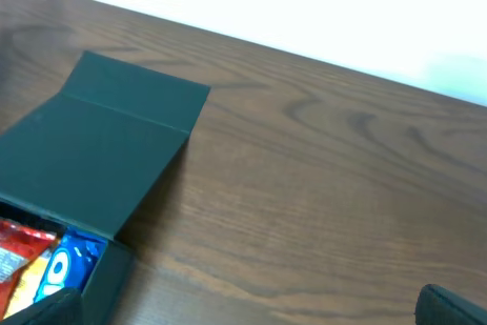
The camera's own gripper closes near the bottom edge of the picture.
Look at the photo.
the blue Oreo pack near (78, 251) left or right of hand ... left
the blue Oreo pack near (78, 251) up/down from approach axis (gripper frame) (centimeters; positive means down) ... 12
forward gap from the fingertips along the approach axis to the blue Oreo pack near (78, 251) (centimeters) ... 20
